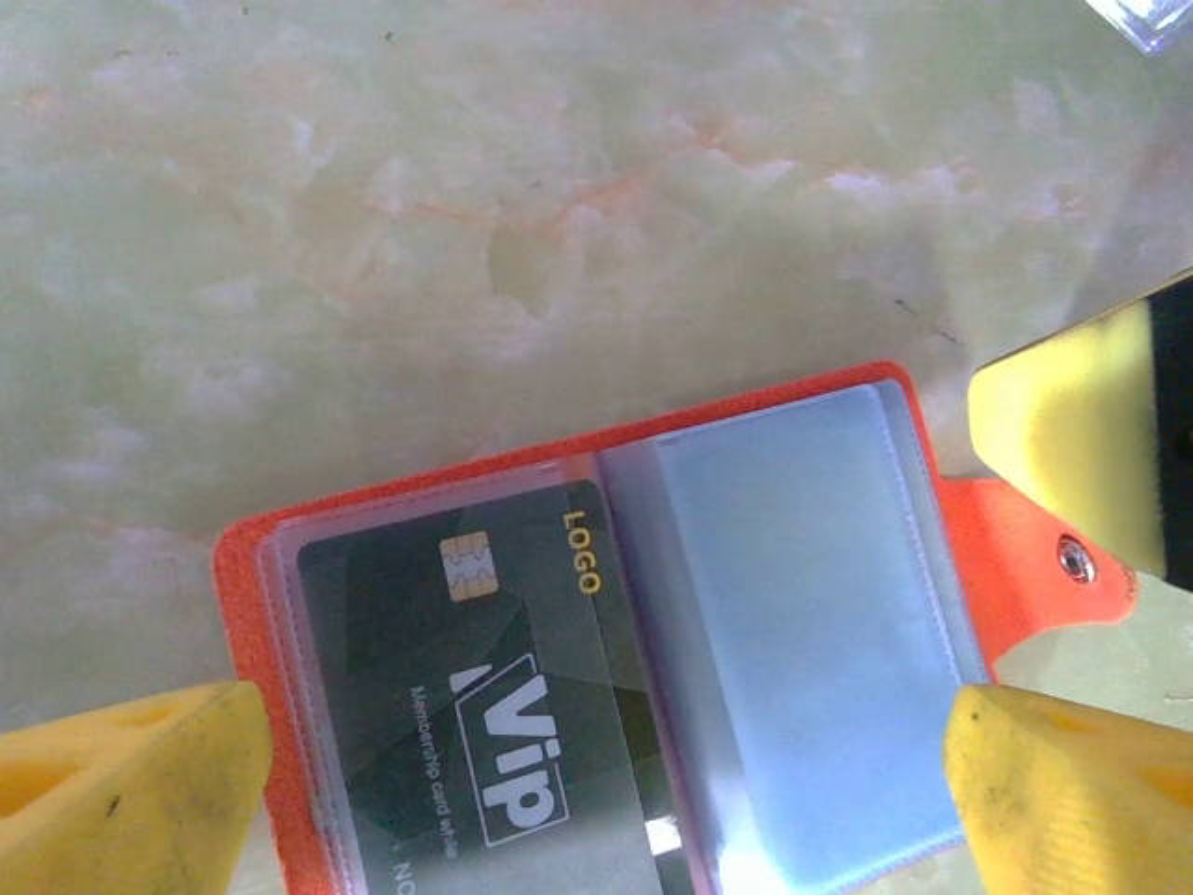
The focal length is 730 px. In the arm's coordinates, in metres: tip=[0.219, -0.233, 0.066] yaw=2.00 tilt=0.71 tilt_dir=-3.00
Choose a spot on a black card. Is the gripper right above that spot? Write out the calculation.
Black card: at (498, 765)
Spot straight below the gripper: (555, 644)
Gap right in the image ≈ -0.010 m
Gap up in the image ≈ -0.021 m
Image right, in the arm's axes = (cos(yaw), sin(yaw)) = (cos(2.00), sin(2.00)) = (-0.416, 0.909)
Image up, in the arm's axes = (-sin(yaw), cos(yaw)) = (-0.909, -0.416)
Move = gap right · image right + gap up · image up = -0.010 · (-0.416, 0.909) + (-0.021) · (-0.909, -0.416) = (0.023, 0.000) m
New position = tip + move = (0.219, -0.233) + (0.023, 0.000) = (0.242, -0.233) m
Distance to move = √(0.023² + 0.000²) = 0.023 m
Lined up (within 0.02 m)? 0.023 ≥ 0.02, so no
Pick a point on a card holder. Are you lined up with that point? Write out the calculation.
Card holder: at (755, 675)
Spot straight below the gripper: (555, 644)
Gap right in the image ≈ 0.039 m
Gap up in the image ≈ -0.007 m
Image right, in the arm's axes = (cos(yaw), sin(yaw)) = (cos(2.00), sin(2.00)) = (-0.416, 0.909)
Image up, in the arm's axes = (-sin(yaw), cos(yaw)) = (-0.909, -0.416)
Move = gap right · image right + gap up · image up = 0.039 · (-0.416, 0.909) + (-0.007) · (-0.909, -0.416) = (-0.010, 0.038) m
New position = tip + move = (0.219, -0.233) + (-0.010, 0.038) = (0.209, -0.195) m
Distance to move = √((-0.010)² + 0.038²) = 0.039 m
Lined up (within 0.02 m)? 0.039 ≥ 0.02, so no
